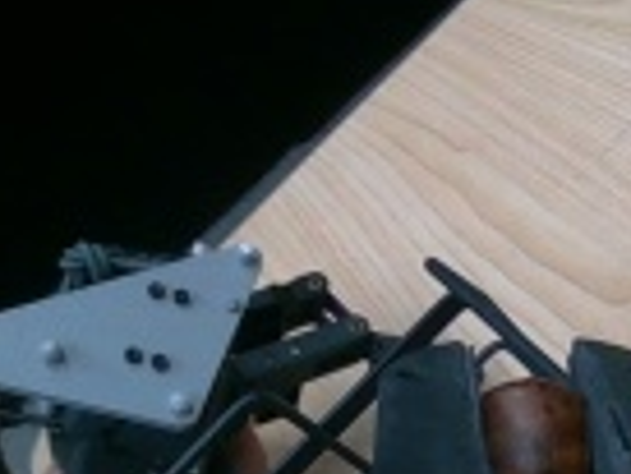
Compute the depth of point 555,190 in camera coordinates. 394 millimeters
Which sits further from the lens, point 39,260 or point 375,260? point 39,260
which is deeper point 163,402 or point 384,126 point 384,126
